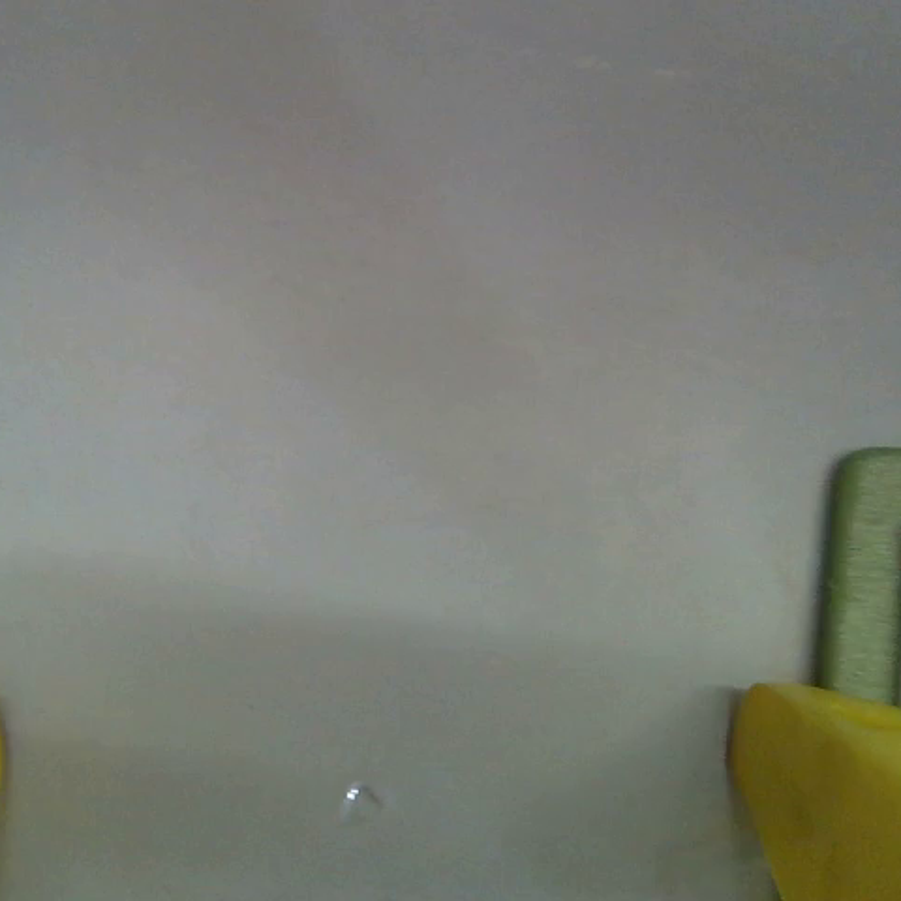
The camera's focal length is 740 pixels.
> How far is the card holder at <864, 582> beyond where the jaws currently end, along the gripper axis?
0.7 cm
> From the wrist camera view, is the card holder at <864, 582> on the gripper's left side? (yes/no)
no
